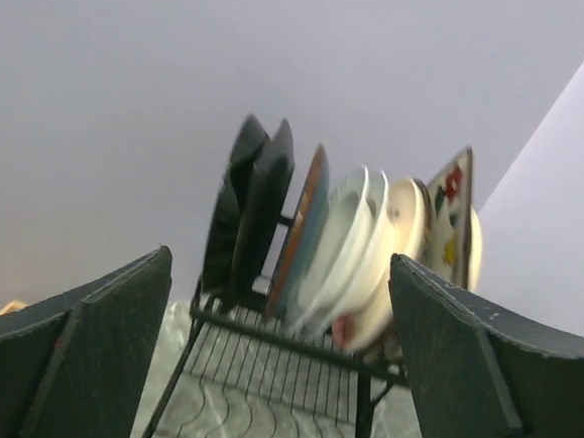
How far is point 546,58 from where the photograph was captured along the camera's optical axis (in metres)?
0.691

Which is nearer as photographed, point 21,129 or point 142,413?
point 21,129

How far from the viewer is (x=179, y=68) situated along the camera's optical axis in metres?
0.474

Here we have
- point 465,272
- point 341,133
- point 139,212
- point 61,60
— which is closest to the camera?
point 465,272

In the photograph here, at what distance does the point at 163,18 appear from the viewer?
43.6 cm

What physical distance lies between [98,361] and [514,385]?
0.089 meters

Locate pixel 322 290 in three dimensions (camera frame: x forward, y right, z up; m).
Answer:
(0.368, 0.028, -0.066)

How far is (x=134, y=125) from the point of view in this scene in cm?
49.6

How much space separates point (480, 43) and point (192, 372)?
2.278 ft

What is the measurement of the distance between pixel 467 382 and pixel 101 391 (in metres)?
0.085

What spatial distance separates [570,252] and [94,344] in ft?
2.905

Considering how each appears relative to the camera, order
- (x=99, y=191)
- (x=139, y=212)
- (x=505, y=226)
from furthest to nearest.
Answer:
(x=505, y=226)
(x=139, y=212)
(x=99, y=191)

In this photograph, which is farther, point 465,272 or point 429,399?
point 465,272

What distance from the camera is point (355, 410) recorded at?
2.092 feet

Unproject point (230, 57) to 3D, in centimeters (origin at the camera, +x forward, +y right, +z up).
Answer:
(49.0, -7.7, 20.3)

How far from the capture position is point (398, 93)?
0.626m

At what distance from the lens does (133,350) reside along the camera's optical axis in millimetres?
116

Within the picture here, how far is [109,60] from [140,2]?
0.235 ft

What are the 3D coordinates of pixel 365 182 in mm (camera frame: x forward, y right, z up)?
(397, 74, 37)

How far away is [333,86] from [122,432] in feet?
1.769

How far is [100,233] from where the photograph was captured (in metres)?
0.576

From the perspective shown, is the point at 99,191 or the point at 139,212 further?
the point at 139,212

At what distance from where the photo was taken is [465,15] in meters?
0.588
